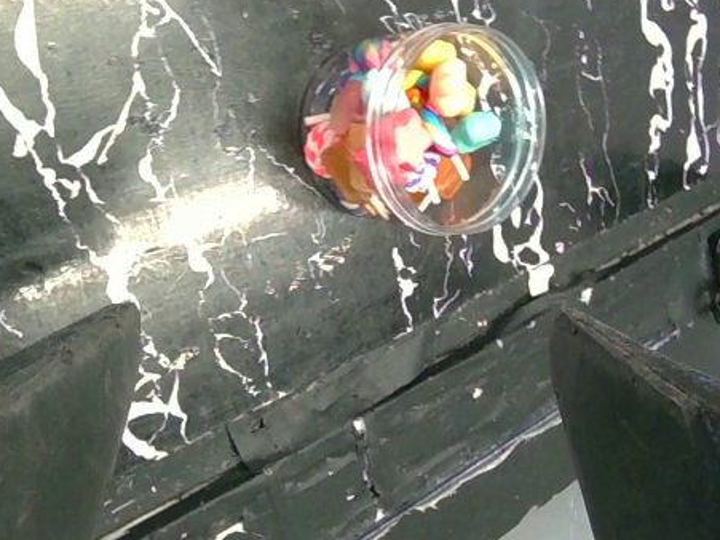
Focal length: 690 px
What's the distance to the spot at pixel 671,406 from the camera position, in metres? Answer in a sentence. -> The spot at pixel 671,406 has a depth from the camera of 0.094 metres.
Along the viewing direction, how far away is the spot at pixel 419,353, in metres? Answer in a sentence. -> The estimated depth of the spot at pixel 419,353 from the camera is 0.360 metres.
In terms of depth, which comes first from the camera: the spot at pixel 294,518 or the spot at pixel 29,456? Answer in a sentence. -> Of the spot at pixel 29,456 and the spot at pixel 294,518, the one nearer the lens is the spot at pixel 29,456.
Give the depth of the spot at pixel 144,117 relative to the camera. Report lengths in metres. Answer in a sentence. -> The distance between the lens and the spot at pixel 144,117 is 0.258 metres.
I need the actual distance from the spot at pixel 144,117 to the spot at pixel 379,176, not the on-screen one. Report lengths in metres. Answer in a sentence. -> The distance of the spot at pixel 144,117 from the spot at pixel 379,176 is about 0.092 metres.
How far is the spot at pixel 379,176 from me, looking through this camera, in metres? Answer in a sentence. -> The image puts the spot at pixel 379,176 at a depth of 0.256 metres.
